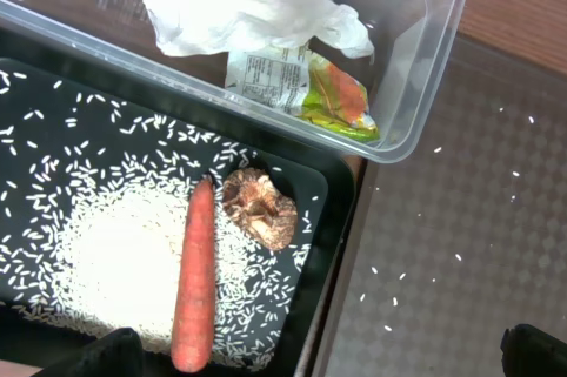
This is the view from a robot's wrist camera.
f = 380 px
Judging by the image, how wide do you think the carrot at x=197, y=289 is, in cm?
I'd say 2.3 centimetres.

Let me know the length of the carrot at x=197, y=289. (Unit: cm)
Somewhere around 13.3 centimetres.

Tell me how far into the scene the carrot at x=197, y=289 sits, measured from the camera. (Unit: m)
It's about 0.262 metres away.

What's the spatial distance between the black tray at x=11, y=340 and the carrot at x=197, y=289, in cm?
That's roughly 12.2 centimetres.

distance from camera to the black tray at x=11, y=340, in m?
The camera is 0.247 metres from the black tray at x=11, y=340.

